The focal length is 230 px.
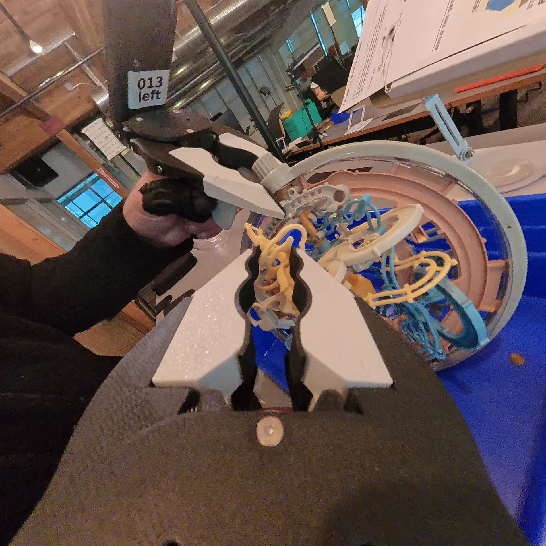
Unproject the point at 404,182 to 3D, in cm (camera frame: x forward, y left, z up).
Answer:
(15.1, -8.7, 5.9)

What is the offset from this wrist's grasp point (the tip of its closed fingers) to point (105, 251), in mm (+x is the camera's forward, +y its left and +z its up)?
(136, 212, 13)

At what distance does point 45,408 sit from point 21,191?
5.947 metres

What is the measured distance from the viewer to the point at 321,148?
2.435 meters

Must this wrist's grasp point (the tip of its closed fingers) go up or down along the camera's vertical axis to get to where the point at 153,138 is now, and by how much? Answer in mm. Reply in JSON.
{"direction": "up", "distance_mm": 92}

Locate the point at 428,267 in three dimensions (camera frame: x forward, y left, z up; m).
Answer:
(0.148, -0.100, 0.004)

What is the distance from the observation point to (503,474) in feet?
0.499

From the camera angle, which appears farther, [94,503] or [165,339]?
[165,339]

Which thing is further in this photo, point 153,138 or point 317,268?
point 153,138

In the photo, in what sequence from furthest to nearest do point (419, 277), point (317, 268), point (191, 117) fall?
1. point (191, 117)
2. point (419, 277)
3. point (317, 268)

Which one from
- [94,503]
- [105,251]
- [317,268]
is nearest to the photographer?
[94,503]

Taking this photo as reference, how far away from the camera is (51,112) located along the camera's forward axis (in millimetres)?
3846

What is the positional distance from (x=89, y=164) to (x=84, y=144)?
2.256 ft

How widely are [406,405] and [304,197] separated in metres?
0.137

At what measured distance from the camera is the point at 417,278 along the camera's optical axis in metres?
0.160

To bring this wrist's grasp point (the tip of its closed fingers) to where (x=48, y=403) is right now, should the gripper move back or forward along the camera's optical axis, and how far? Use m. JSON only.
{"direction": "forward", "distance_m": 0.032}

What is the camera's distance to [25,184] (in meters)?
4.364

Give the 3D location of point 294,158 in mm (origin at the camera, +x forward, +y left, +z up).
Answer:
(3054, -282, 1530)

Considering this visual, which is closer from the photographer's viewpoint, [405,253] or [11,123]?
[405,253]

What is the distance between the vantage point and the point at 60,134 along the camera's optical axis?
13.001 ft

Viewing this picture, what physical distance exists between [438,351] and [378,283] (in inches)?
4.91

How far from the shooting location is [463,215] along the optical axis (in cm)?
14.6

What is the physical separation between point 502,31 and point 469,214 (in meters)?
0.168

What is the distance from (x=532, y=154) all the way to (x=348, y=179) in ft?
1.170

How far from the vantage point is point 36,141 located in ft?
12.704

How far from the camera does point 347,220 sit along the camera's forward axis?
16.2cm

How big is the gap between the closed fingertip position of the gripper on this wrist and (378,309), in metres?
0.091
